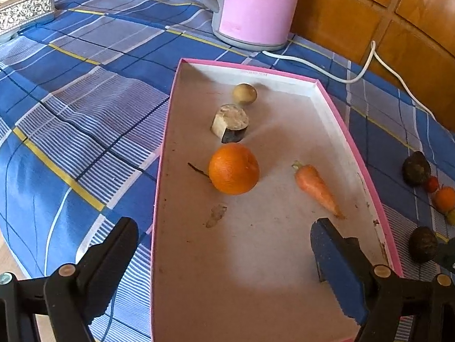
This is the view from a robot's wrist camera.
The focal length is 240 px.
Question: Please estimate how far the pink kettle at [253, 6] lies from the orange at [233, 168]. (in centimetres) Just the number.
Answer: 29.2

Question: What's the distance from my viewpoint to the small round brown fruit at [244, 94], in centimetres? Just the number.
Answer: 26.5

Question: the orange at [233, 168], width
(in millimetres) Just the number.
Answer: 38

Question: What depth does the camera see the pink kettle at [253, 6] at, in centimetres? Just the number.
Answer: 33.5

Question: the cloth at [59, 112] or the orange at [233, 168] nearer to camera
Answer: orange

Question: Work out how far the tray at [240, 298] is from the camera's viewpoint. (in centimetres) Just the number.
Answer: 14.5

